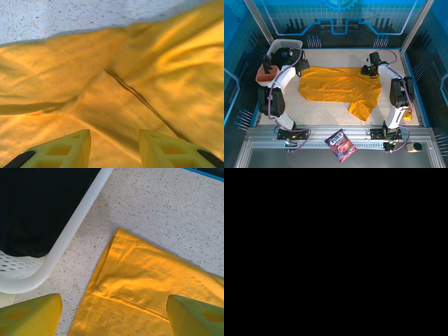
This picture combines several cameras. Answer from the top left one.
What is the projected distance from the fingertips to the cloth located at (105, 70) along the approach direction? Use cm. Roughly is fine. about 9cm
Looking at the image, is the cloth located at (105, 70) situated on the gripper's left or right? left
